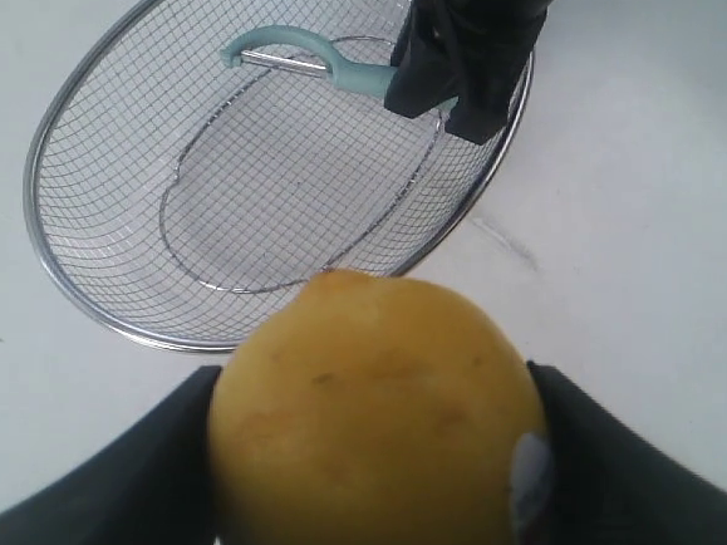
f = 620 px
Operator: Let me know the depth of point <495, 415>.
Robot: It's 9.1 centimeters away.
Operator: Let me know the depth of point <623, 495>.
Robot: It's 7.6 centimeters away.
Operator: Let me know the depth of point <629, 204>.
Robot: It's 37.4 centimeters away.
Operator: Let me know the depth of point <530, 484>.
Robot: It's 9.1 centimeters away.
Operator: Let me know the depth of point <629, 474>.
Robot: It's 8.0 centimeters away.
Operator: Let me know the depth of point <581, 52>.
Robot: It's 42.2 centimeters away.
